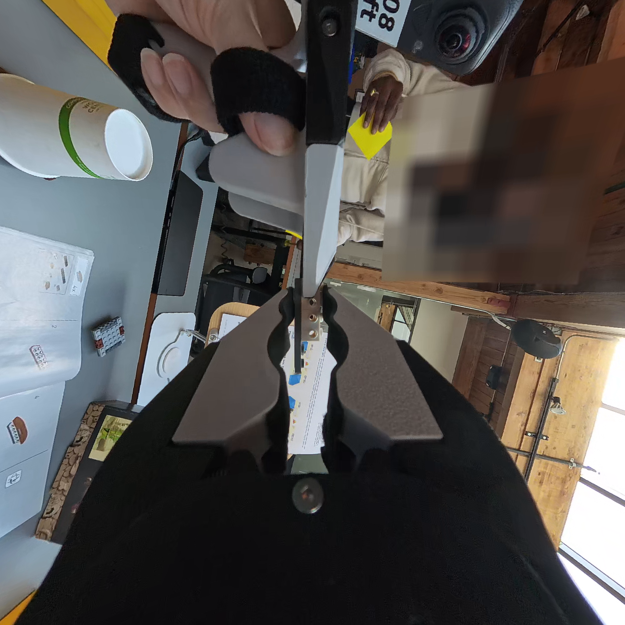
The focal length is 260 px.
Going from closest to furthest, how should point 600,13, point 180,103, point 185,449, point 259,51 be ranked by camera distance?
point 185,449
point 259,51
point 180,103
point 600,13

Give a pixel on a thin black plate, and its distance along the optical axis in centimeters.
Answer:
[297, 335], 13.9 centimeters

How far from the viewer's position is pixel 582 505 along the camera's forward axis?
2828 mm

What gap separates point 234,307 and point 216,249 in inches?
76.27

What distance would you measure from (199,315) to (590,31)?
5.438m

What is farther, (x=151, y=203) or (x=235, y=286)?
(x=235, y=286)

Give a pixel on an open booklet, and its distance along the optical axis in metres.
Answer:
[37, 304], 0.324 metres

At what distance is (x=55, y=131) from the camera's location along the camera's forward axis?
237 mm

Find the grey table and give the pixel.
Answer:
[101, 219]

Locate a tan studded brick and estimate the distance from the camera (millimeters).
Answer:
[312,318], 138 millimeters

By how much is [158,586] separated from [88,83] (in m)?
0.509

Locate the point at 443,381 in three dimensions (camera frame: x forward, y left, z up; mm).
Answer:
(79, -40, -21)

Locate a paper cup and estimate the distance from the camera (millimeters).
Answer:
(77, 135), 237 millimeters

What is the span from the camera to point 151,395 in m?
0.583

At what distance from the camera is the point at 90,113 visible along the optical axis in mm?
235

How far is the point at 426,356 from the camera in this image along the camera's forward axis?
4.171 meters

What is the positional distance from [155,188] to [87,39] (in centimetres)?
19.4

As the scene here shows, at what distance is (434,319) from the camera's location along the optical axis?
13.607ft

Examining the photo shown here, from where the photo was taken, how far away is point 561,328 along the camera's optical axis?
106.74 inches

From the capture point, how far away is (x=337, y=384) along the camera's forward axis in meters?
0.078

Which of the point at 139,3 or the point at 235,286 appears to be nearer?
the point at 139,3

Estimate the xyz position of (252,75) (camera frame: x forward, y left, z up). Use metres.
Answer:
(0.100, 0.023, 0.090)
